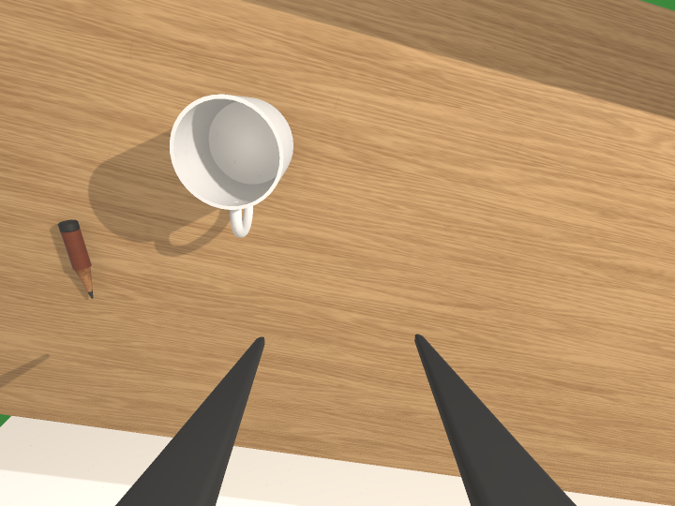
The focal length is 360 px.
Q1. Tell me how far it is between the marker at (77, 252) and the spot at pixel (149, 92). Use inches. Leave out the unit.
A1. 7.3

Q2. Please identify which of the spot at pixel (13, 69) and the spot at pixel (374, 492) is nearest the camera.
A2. spot at pixel (13, 69)

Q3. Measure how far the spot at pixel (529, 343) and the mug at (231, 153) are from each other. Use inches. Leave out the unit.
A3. 16.9

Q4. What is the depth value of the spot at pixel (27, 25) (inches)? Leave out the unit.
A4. 12.6

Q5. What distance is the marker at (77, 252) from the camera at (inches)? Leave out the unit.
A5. 15.1

